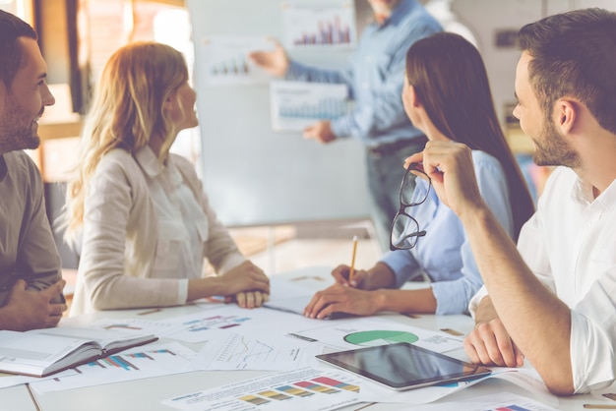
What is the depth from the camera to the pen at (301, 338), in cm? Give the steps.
Edge pixels: (289, 333), (316, 341)
True size across the view ~ 5.6 cm
Size in the image = sqrt((316 - 289)**2 + (341 - 333)**2) = 28 px
Focal length ~ 710 px
Distance from the camera = focal length * true size / size in the image = 710 * 5.6 / 28 = 142.0 cm
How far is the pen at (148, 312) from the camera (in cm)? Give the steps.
Edge pixels: (138, 314), (162, 309)
True size across the view ~ 6.1 cm
Size in the image = sqrt((162 - 138)**2 + (314 - 309)**2) = 25 px
Distance from the camera = focal length * true size / size in the image = 710 * 6.1 / 25 = 173.2 cm
